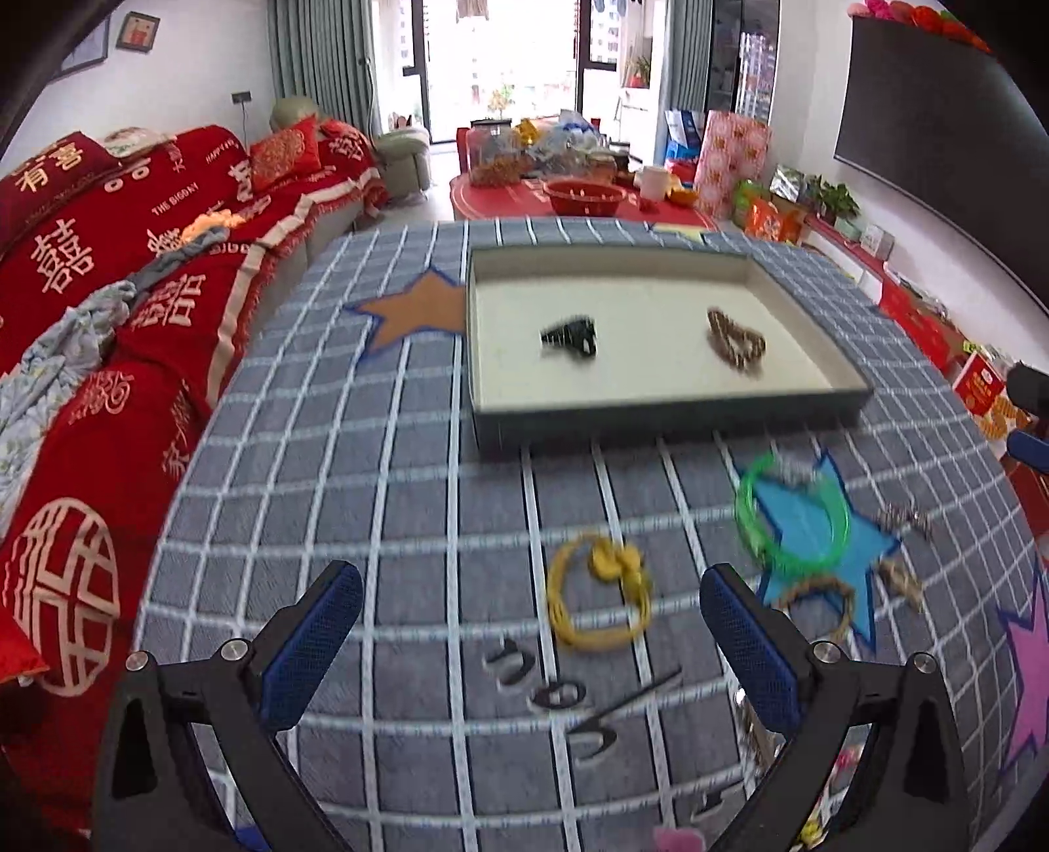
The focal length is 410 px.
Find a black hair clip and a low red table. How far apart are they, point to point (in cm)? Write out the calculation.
Black hair clip: pixel (572, 337), depth ≈ 26.5 cm
Low red table: pixel (497, 201), depth ≈ 89.1 cm
Offset in the image plane ≈ 56.4 cm
Depth offset = 89.1 - 26.5 = 62.6 cm
Distance = √(offset in the image plane² + depth offset²) = √(56.4² + 62.6²) = 84.3 cm
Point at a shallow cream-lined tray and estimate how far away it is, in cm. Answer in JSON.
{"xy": [669, 409], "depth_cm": 20.6}
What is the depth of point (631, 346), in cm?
28.3
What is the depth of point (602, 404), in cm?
19.8
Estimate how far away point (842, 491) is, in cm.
20.2
